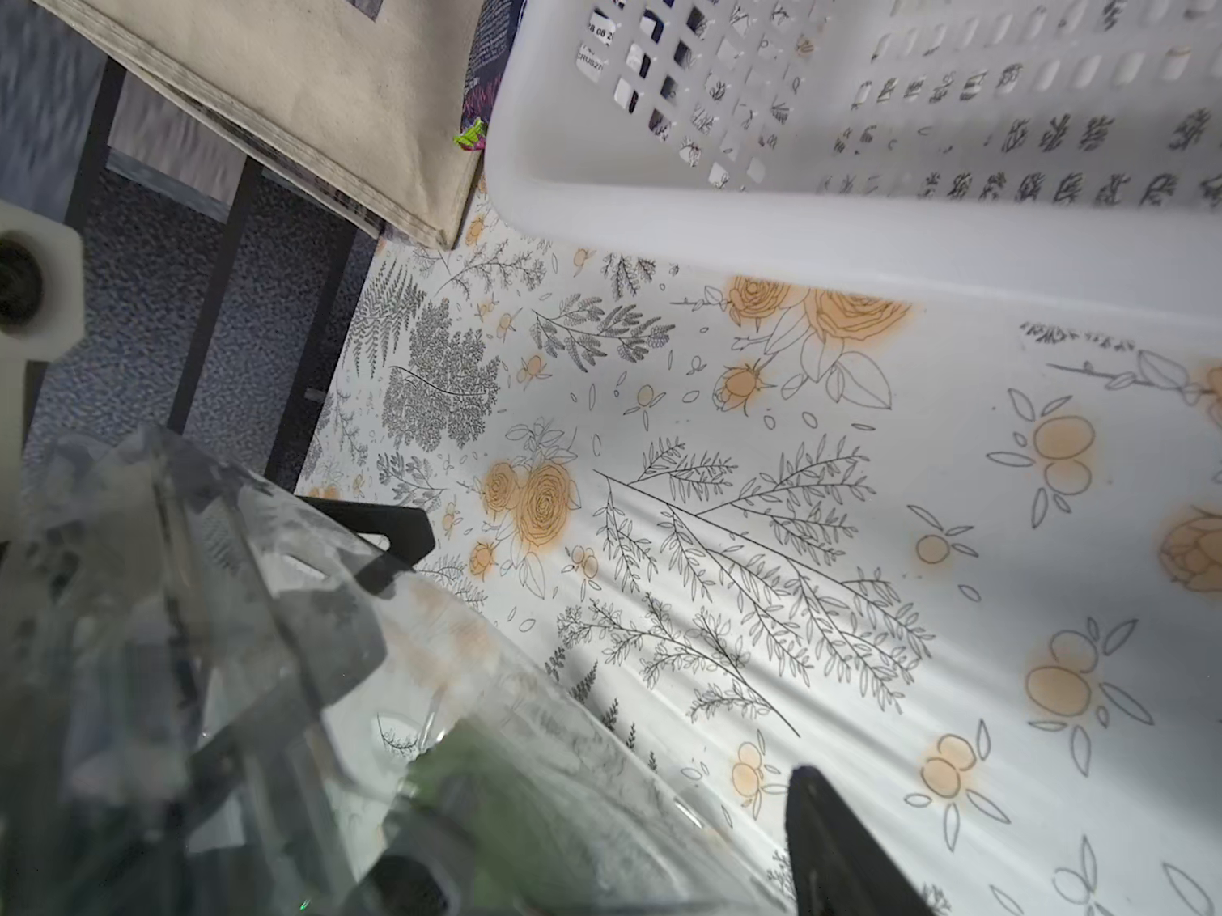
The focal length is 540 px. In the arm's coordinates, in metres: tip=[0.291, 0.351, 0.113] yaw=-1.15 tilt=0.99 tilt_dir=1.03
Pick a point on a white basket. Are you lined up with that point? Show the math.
White basket: at (1196, 123)
Spot straight below the gripper: (840, 743)
Gap right in the picture ≈ 0.106 m
Gap up in the picture ≈ 0.142 m
Picture right, in the arm's axes = (cos(yaw), sin(yaw)) = (cos(-1.15), sin(-1.15)) = (0.408, -0.913)
Picture up, in the arm's axes = (-sin(yaw), cos(yaw)) = (0.913, 0.408)
Move = gap right × picture right + gap up × picture up = 0.106 × (0.408, -0.913) + 0.142 × (0.913, 0.408) = (0.173, -0.039) m
New position = tip + move = (0.291, 0.351) + (0.173, -0.039) = (0.464, 0.312) m
Length of the move = √(0.173² + (-0.039)²) = 0.177 m
Lined up (within 0.02 m)? 0.177 ≥ 0.02, so no
